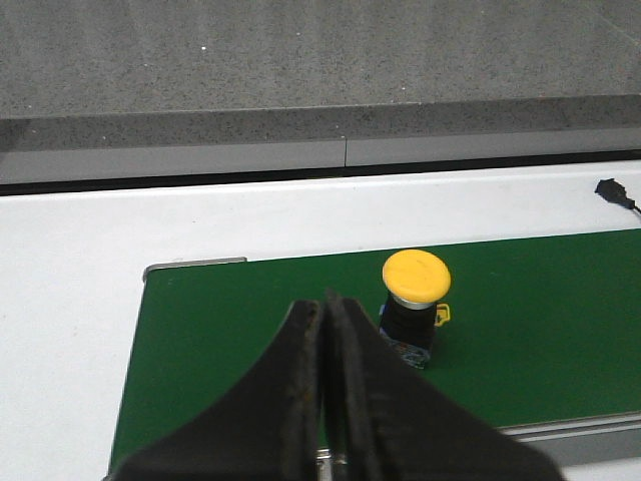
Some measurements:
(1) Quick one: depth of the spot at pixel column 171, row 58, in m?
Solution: 0.593 m
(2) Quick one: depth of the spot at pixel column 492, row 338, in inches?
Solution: 13.1 in
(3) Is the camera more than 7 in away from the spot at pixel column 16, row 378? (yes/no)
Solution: yes
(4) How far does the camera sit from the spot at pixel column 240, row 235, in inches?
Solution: 19.9 in
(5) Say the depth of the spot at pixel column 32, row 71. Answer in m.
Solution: 0.566 m
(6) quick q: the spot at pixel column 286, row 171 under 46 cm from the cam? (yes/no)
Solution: no
